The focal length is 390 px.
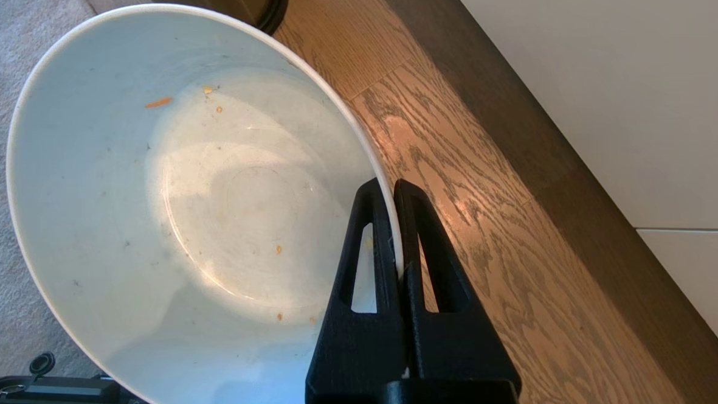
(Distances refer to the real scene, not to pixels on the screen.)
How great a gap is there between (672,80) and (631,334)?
46.5cm

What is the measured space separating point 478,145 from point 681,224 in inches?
11.61

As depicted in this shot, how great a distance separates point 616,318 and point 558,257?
137 mm

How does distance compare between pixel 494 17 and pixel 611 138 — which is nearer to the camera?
pixel 611 138

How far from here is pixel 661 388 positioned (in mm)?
624

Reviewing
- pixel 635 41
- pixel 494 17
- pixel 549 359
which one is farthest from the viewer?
pixel 549 359

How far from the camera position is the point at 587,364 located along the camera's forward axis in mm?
626

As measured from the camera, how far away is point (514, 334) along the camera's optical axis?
63.0 centimetres

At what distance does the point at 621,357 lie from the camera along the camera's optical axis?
2.056 ft

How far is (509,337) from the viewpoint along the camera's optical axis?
2.065 feet

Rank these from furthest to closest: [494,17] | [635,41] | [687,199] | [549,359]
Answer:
[549,359] > [494,17] > [687,199] > [635,41]

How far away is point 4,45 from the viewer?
0.675 meters

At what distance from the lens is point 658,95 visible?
1.183ft

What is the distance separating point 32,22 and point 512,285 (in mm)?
935

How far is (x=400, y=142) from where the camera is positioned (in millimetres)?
652

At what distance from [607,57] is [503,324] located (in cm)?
42.1

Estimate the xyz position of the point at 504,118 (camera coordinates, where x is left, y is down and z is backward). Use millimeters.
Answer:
(-243, -139, -651)

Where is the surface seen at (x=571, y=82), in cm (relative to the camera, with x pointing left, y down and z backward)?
(-24.9, -14.0, -45.5)

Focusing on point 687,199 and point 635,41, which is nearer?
point 635,41

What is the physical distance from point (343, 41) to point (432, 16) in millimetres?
158

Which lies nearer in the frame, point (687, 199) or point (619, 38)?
point (619, 38)

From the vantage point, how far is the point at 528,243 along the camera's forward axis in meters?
0.637

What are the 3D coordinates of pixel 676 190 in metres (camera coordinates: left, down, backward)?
(-0.339, -0.013, -0.412)
